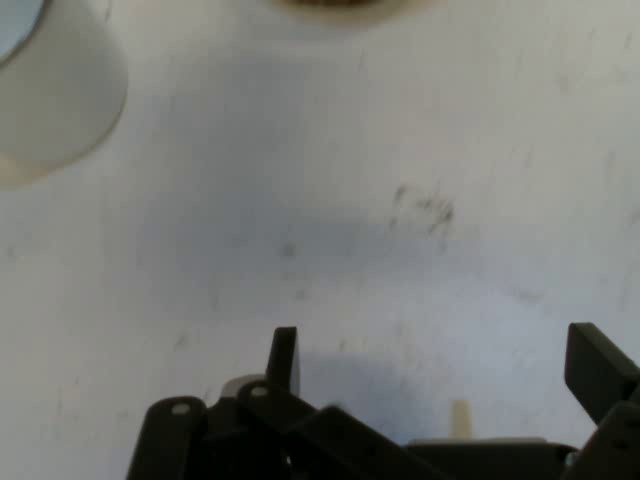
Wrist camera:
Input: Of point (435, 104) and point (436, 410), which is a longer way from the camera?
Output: point (435, 104)
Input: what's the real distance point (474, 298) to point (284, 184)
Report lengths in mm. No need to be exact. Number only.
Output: 128
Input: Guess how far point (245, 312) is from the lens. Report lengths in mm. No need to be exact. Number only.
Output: 343
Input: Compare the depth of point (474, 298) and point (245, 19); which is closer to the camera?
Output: point (474, 298)
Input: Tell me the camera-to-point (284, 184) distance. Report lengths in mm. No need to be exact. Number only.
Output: 362
